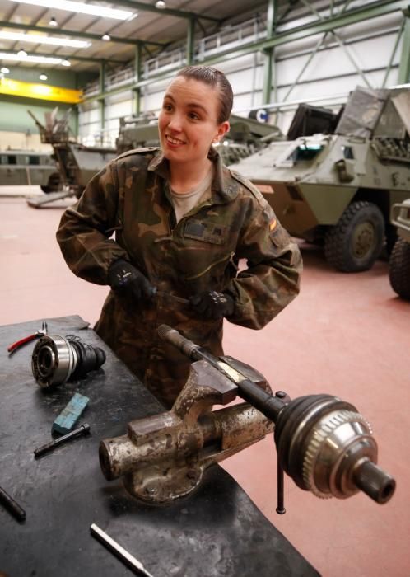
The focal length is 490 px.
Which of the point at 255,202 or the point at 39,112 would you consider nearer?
the point at 255,202

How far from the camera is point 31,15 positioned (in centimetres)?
1564

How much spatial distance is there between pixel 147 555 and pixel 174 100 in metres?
1.20

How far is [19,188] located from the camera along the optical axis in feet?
61.4

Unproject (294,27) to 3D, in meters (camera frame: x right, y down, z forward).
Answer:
(2.08, -6.06, 11.33)

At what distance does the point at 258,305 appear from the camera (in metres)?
1.67

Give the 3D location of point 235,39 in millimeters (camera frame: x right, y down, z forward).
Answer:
(863, -6936, 13602)

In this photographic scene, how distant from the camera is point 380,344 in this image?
376 centimetres

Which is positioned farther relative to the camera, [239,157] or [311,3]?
[311,3]

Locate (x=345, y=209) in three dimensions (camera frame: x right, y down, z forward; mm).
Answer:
(1735, -972, 6016)

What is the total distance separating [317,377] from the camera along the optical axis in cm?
313

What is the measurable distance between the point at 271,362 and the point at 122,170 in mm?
1986

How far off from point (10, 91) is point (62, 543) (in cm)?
2563

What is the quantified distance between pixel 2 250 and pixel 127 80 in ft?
51.8

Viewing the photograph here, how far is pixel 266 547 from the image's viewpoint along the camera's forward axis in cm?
88

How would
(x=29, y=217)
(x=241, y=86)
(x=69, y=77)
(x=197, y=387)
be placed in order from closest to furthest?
(x=197, y=387)
(x=29, y=217)
(x=241, y=86)
(x=69, y=77)

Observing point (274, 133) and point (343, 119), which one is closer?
point (343, 119)

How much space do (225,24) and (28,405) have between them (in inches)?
612

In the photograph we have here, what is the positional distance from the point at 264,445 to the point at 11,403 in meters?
1.45

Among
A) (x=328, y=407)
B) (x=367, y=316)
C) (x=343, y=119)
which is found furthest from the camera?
(x=343, y=119)

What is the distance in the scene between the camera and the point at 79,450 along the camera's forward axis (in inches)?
43.8

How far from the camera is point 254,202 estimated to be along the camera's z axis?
168 centimetres

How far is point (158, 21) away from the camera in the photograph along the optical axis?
606 inches
